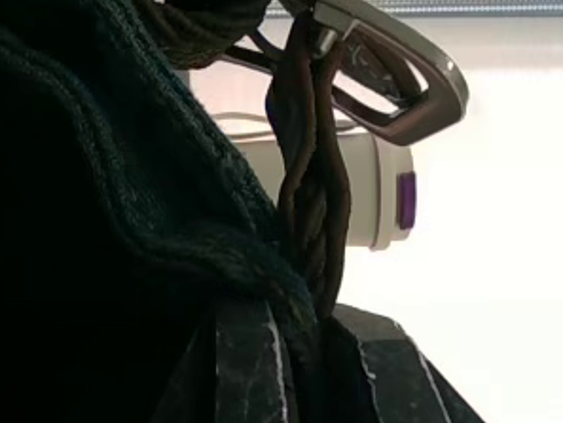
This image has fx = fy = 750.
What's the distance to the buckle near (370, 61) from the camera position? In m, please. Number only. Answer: 0.113
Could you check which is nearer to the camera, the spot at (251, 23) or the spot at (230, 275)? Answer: spot at (230, 275)
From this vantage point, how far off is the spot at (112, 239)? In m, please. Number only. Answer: 0.090
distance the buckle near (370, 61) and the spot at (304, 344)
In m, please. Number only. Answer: 0.047
